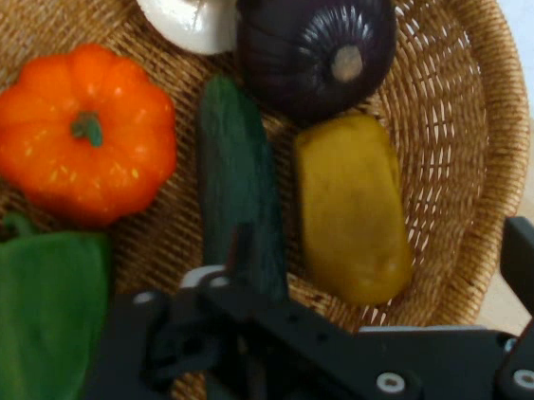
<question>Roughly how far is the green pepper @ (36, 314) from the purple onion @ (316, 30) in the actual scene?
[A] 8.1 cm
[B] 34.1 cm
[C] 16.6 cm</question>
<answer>C</answer>
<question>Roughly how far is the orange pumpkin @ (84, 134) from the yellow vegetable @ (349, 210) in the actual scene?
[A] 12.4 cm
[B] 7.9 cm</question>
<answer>A</answer>
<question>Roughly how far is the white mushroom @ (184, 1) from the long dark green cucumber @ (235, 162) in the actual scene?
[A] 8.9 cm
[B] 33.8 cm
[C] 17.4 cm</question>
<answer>A</answer>
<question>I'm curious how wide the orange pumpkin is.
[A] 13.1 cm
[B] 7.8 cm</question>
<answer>B</answer>
